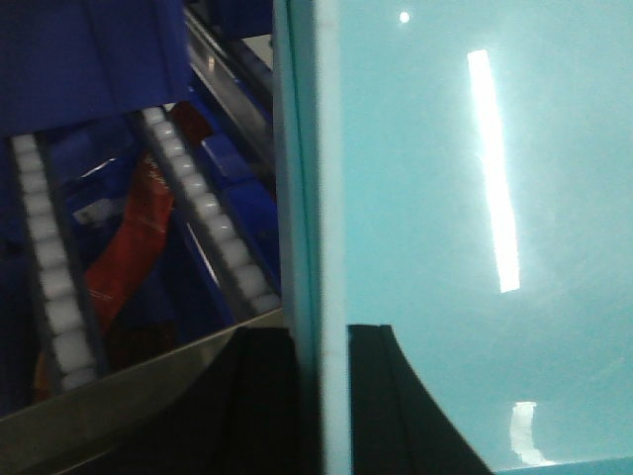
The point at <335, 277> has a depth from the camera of 0.089 m.
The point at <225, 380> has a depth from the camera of 0.088 m.
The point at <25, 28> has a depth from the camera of 0.484 m.
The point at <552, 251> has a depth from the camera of 0.182 m.
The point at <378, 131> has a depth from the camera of 0.166 m.
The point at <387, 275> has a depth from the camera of 0.167 m.
